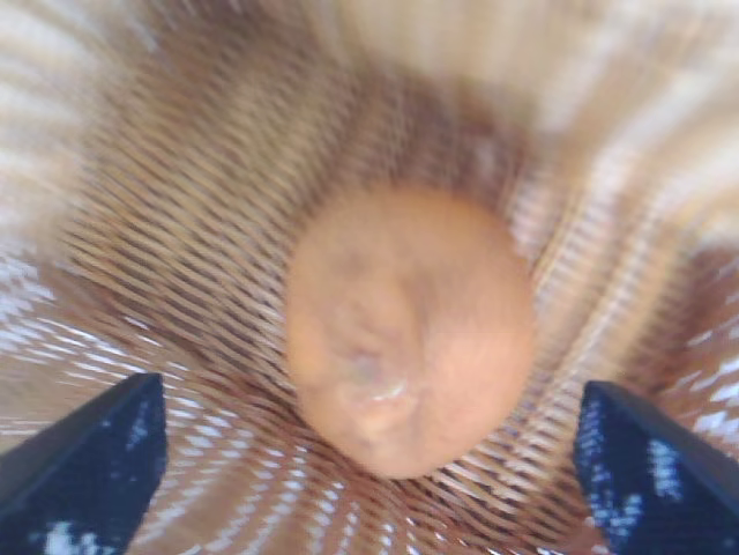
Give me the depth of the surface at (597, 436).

About 11.4 cm

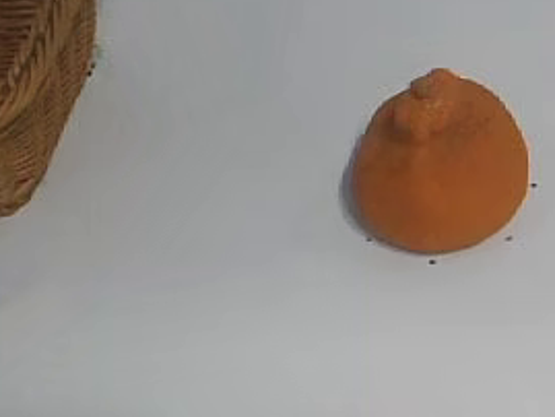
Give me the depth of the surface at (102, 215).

About 49.9 cm

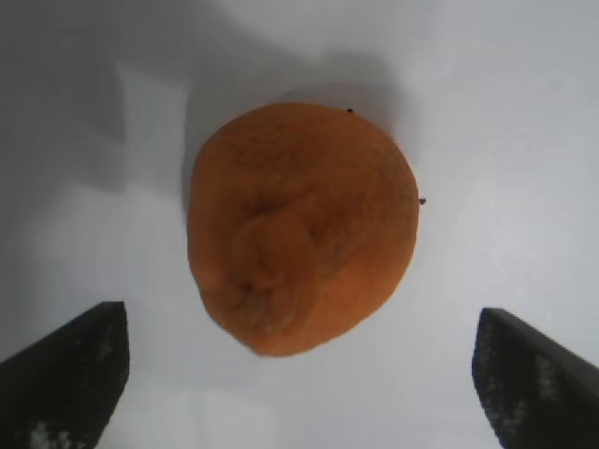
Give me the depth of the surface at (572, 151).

About 16.8 cm

